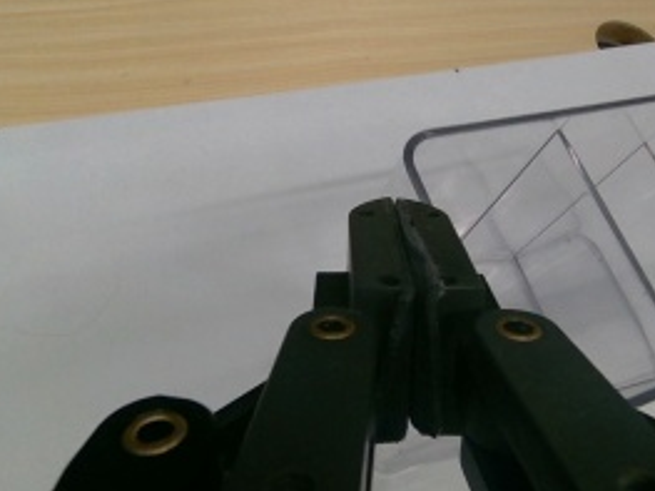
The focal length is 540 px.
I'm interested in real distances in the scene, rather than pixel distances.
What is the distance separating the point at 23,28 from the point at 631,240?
291 millimetres

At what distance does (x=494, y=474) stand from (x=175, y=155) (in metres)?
0.176

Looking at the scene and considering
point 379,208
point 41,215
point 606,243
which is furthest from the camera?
point 606,243

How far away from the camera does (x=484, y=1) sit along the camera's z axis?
312 millimetres

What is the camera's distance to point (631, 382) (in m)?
0.200

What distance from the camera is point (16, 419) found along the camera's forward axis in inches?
6.36

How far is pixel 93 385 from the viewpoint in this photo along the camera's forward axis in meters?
0.170

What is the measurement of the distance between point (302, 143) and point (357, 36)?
9.1 centimetres

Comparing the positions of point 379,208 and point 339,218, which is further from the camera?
point 339,218

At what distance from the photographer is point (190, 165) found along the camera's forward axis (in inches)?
8.39

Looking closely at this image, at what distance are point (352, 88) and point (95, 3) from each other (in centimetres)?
13.4

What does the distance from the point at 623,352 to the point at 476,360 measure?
16.5 centimetres

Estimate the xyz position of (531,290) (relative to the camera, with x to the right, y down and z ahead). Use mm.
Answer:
(82, 18, 212)

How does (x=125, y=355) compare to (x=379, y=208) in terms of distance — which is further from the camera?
(x=125, y=355)

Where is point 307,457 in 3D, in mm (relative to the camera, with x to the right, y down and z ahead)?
(-2, 21, 55)

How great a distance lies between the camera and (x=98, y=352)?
0.175 meters

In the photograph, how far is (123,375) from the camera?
173 millimetres

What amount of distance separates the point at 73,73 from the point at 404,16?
170 mm

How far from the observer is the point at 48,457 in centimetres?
15.9

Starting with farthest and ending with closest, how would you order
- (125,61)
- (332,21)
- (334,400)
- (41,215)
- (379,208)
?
(332,21) > (125,61) > (41,215) > (379,208) > (334,400)

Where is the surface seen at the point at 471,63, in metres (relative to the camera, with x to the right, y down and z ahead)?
(0.079, -0.099, 0.290)

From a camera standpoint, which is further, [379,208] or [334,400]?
[379,208]

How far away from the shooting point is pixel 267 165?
0.219 metres
